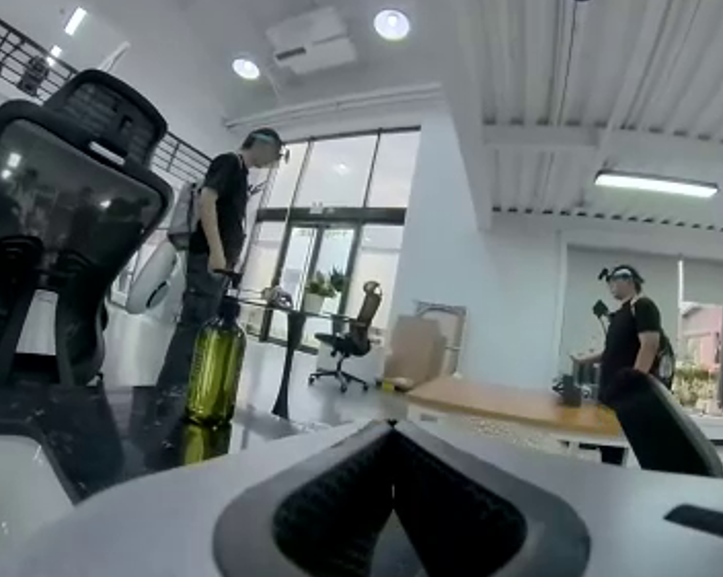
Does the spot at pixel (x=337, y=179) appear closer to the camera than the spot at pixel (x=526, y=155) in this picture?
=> no
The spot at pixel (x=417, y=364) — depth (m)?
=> 3.81 m
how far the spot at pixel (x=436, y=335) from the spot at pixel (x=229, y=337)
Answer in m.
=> 3.68 m
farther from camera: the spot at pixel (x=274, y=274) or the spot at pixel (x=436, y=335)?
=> the spot at pixel (x=274, y=274)
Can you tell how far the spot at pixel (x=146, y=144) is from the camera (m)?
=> 0.69 m
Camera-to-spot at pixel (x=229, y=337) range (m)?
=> 0.35 m
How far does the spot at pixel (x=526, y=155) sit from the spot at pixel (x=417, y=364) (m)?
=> 2.76 m
